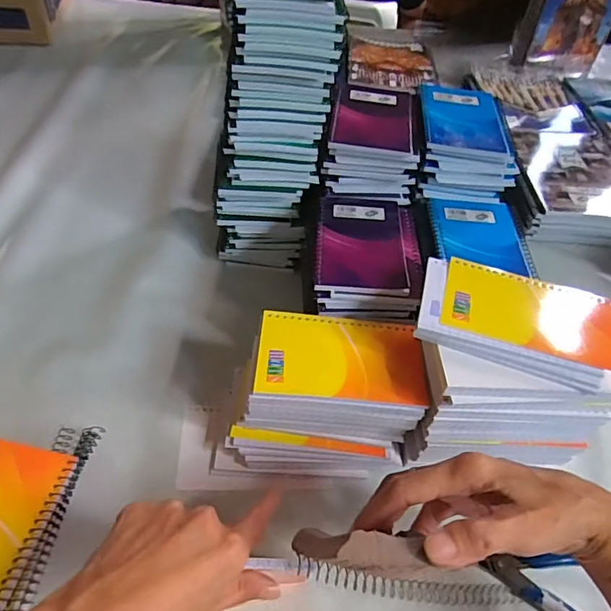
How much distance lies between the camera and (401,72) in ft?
2.810

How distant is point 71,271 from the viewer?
1.829 ft

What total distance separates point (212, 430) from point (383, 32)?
2139 mm

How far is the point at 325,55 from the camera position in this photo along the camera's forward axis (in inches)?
16.60

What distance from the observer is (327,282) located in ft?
1.398

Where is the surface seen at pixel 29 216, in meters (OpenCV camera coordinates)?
(-0.339, -0.110, 0.612)

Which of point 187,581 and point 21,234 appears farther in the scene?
point 21,234

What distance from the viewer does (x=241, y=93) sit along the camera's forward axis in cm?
43.9

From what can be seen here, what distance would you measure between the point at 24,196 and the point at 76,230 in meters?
0.099

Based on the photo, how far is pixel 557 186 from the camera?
65.7 cm

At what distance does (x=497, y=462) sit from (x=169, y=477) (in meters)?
0.256

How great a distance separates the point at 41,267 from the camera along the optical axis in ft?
1.832

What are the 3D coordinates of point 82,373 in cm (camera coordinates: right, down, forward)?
(-21.1, 6.5, 47.1)

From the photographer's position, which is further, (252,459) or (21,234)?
(21,234)

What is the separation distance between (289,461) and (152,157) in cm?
49.4

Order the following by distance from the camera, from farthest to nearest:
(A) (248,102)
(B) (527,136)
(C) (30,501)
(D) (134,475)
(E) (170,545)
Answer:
(B) (527,136) → (A) (248,102) → (D) (134,475) → (C) (30,501) → (E) (170,545)

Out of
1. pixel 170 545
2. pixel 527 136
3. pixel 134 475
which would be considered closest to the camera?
pixel 170 545

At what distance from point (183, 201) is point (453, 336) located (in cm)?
42.8

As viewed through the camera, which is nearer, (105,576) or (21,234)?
(105,576)

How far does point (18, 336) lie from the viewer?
48.9cm

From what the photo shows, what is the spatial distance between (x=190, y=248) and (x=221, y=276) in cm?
5.8

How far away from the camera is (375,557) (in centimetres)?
24.8

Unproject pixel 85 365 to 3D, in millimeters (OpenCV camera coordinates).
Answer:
(-211, 57, 478)
